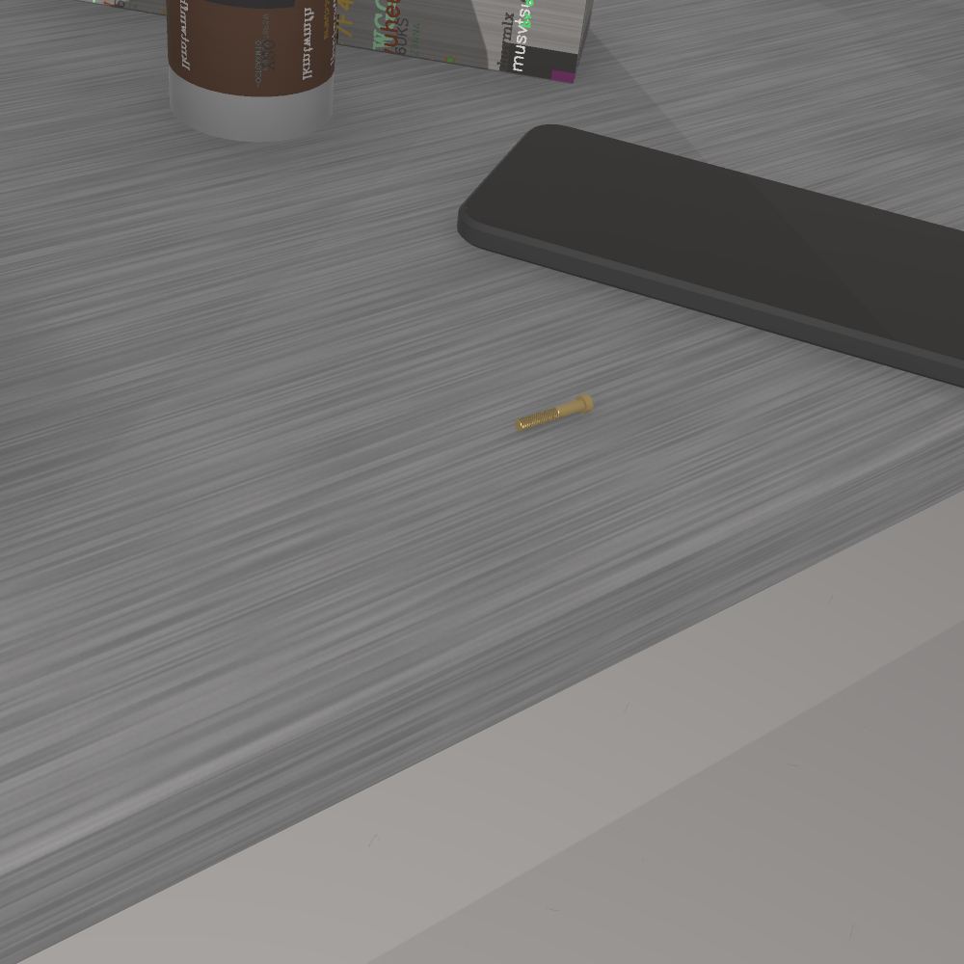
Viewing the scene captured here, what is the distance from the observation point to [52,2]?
514 millimetres

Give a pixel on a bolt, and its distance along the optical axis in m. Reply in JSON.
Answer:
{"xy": [556, 413], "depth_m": 0.345}

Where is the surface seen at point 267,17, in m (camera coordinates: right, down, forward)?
(-0.063, -0.137, 0.422)

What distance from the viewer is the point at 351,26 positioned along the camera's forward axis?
0.506 metres

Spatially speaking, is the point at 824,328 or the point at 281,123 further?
the point at 281,123

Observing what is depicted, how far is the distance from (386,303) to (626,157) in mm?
110

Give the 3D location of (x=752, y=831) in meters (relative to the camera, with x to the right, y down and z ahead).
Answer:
(0.262, 0.339, 1.385)

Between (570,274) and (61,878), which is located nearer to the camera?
(61,878)

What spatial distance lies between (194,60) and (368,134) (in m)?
0.059

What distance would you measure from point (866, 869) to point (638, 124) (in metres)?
1.054

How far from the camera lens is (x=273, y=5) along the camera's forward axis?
0.420 metres

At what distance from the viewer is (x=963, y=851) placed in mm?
1393

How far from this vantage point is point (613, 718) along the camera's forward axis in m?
1.479

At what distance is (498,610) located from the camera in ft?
0.968

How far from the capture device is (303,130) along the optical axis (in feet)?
1.482

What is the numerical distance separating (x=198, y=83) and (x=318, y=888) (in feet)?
3.209

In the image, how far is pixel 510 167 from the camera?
433mm

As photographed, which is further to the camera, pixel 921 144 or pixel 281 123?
pixel 921 144
